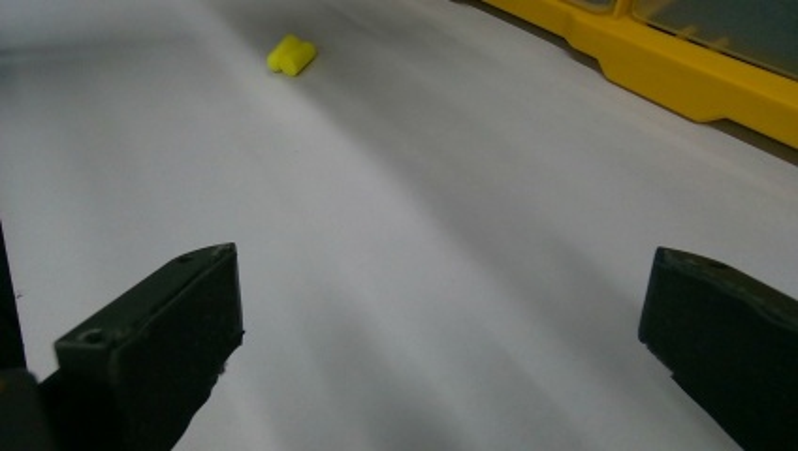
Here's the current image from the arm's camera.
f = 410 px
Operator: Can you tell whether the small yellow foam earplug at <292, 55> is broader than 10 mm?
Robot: yes
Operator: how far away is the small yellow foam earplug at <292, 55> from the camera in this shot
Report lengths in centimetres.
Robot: about 24.2 cm
